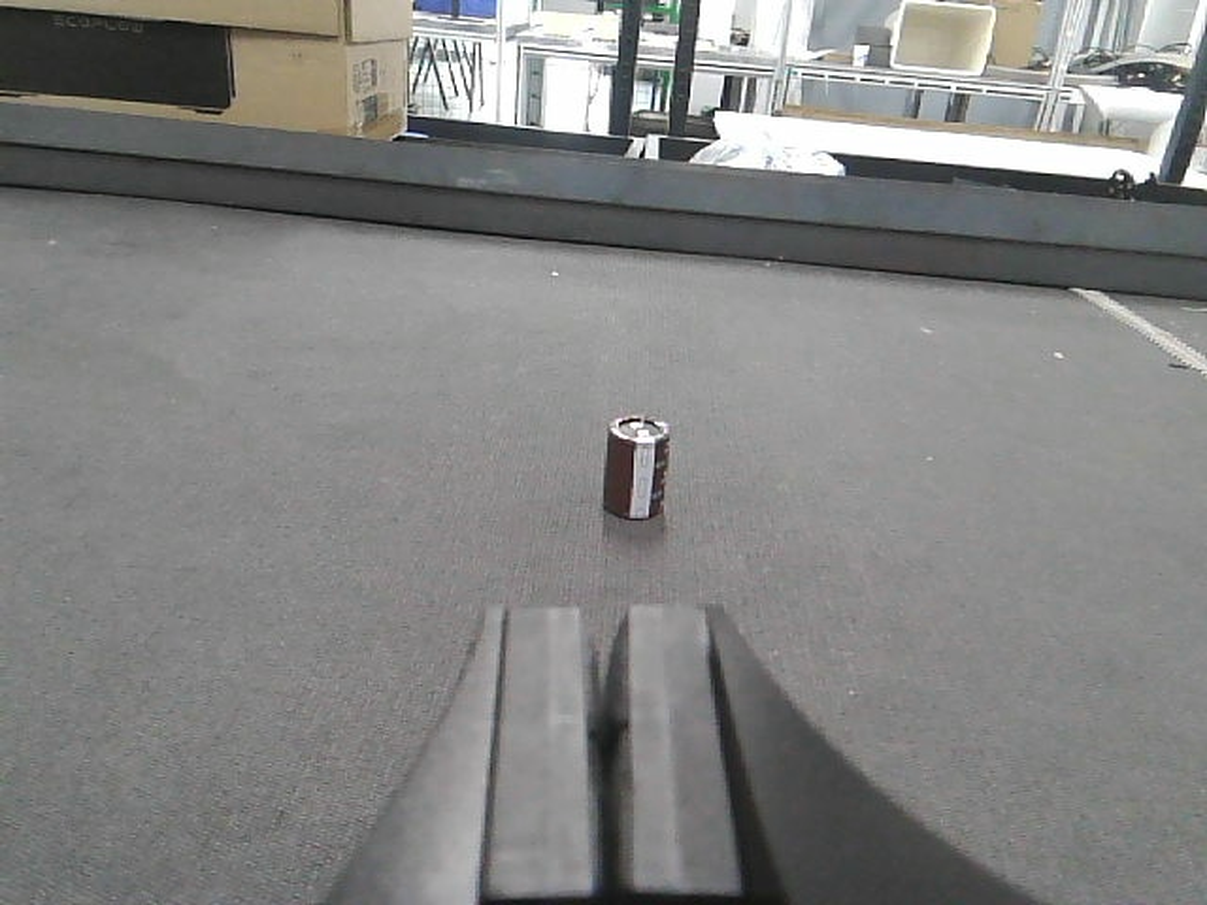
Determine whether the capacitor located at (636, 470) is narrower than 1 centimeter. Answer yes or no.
No.
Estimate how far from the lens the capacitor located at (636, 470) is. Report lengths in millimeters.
Approximately 436 millimeters.
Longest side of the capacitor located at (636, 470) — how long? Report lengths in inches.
Approximately 2.0 inches.
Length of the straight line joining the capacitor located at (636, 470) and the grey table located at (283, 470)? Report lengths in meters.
Approximately 0.178 meters.
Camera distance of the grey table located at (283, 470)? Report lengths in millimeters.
Approximately 469 millimeters.
